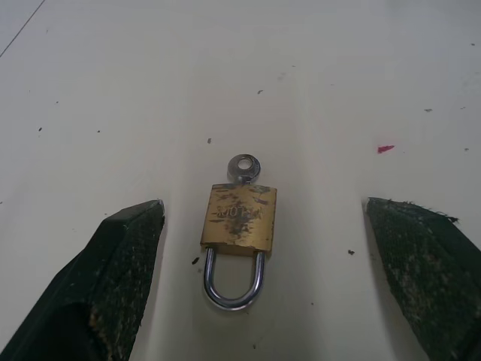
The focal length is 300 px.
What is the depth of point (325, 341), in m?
0.085
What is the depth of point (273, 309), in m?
0.090
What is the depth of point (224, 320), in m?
0.090
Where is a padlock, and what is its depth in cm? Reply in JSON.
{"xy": [241, 210], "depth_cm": 9.8}
